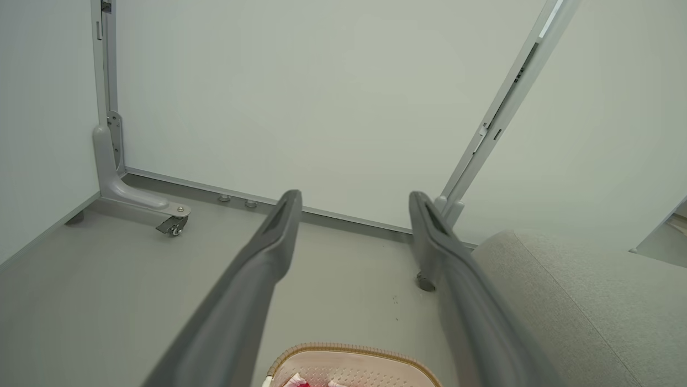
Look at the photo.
Which would the camera see as farther away: the surface at (539, 83) or the surface at (448, 18)?
surface at (539, 83)

is the surface at (403, 295) further away than 300 millimeters from cam
yep

What's the distance between the surface at (338, 326) and the surface at (237, 110), in mm? Leave out the unit.
601

Guess how far the surface at (338, 326) is from the lens. Answer in mm. Leave out the unit.
655

Tell me the depth offset from the surface at (611, 278) to the surface at (625, 102). Answer in mm. Leave out the unit.
246

What's the range from the camera to the surface at (237, 110), in mm? Leave out the unit.
701

Could you work out the distance between the surface at (448, 18) and the surface at (403, 295), in mm? Leave out the unit.
744

